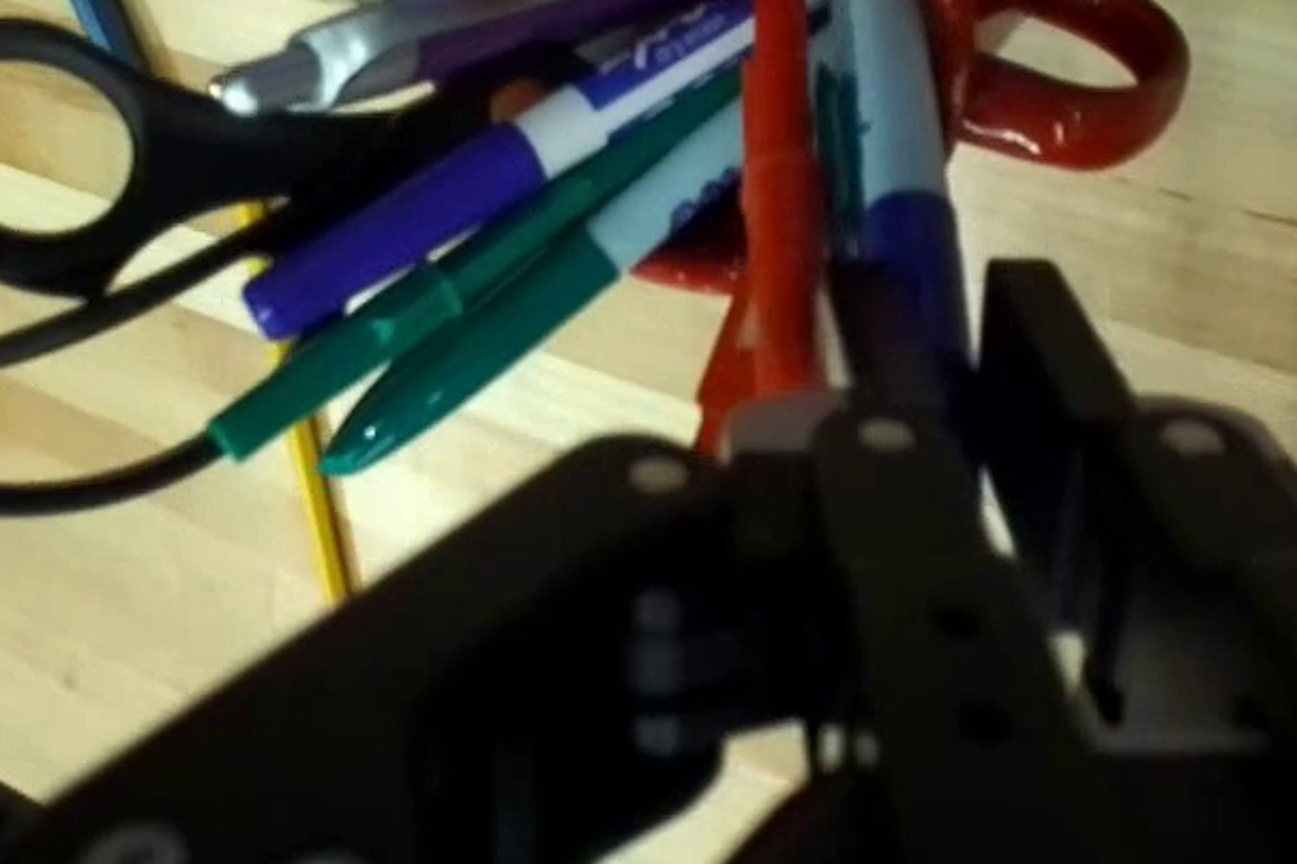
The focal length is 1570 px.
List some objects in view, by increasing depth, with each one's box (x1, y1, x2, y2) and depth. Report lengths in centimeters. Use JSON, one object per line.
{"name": "green marker", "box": [206, 69, 740, 459], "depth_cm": 22.8}
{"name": "yellow pencil", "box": [238, 204, 360, 605], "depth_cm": 44.7}

